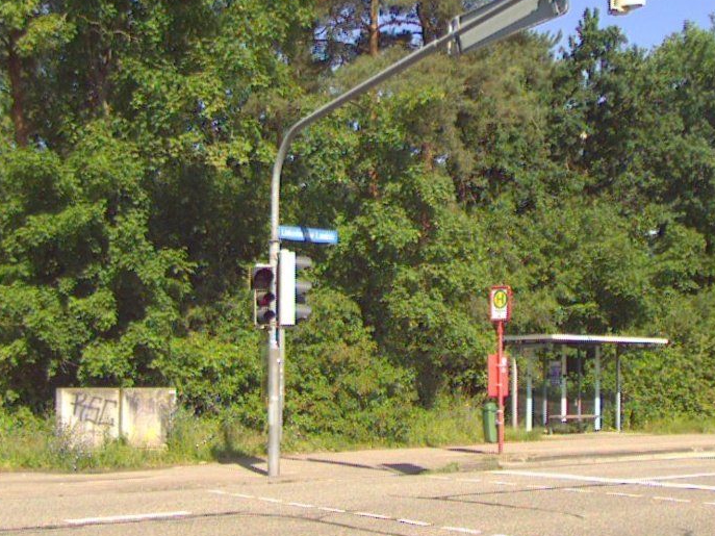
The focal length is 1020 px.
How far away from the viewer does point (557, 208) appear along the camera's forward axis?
39248 millimetres

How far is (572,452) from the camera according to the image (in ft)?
62.7

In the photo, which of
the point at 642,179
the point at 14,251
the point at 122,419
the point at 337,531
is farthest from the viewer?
the point at 642,179

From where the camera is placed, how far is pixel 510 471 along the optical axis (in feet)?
49.9

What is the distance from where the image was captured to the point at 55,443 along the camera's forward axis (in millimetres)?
17517

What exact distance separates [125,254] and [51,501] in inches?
351

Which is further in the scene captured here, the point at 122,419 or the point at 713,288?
the point at 713,288

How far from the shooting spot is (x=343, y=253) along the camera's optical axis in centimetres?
2985

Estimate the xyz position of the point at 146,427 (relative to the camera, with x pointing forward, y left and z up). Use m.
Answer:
(19.32, 4.08, -2.94)

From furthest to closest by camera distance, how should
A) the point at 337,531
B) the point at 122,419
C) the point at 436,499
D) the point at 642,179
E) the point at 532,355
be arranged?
the point at 642,179 > the point at 532,355 > the point at 122,419 > the point at 436,499 > the point at 337,531

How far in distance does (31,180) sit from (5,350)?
141 inches

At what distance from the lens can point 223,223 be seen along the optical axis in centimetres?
2745

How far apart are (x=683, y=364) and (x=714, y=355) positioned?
3.64 feet

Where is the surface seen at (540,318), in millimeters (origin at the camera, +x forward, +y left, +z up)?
(30873, -5297, -1484)

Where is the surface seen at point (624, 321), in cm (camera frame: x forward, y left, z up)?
(3124, -778, -156)

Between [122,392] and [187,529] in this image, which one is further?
[122,392]

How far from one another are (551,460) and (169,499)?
822 cm

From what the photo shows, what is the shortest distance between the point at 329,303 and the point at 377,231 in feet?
6.38

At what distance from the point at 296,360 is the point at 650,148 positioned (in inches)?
811

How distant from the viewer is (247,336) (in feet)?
76.9

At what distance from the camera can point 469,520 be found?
9748 millimetres

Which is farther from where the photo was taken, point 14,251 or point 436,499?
point 14,251

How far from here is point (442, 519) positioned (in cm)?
980
